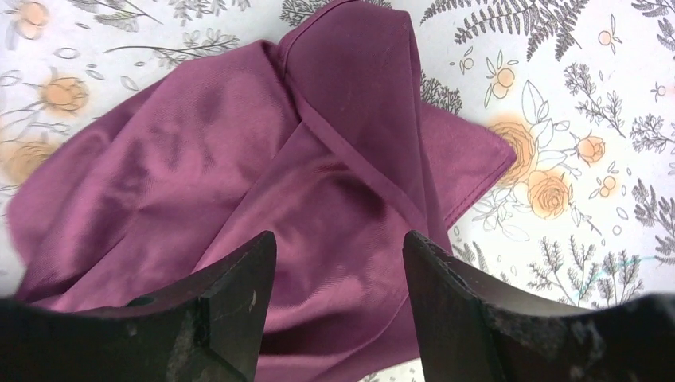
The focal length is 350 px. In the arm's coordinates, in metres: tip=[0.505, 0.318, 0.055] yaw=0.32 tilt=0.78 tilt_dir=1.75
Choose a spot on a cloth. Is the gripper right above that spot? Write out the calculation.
Cloth: at (284, 139)
Going straight down, the gripper lands at: (331, 223)
Offset right in the image ≈ -0.023 m
Offset up in the image ≈ 0.045 m
Image right, in the arm's axes = (cos(yaw), sin(yaw)) = (cos(0.32), sin(0.32)) = (0.949, 0.315)
Image up, in the arm's axes = (-sin(yaw), cos(yaw)) = (-0.315, 0.949)
Move = offset right × image right + offset up × image up = -0.023 × (0.949, 0.315) + 0.045 × (-0.315, 0.949) = (-0.036, 0.035) m
Target = tip + move = (0.505, 0.318) + (-0.036, 0.035) = (0.469, 0.353) m
Distance to move = √((-0.036)² + 0.035²) = 0.050 m
Lined up (within 0.02 m)? 0.050 ≥ 0.02, so no
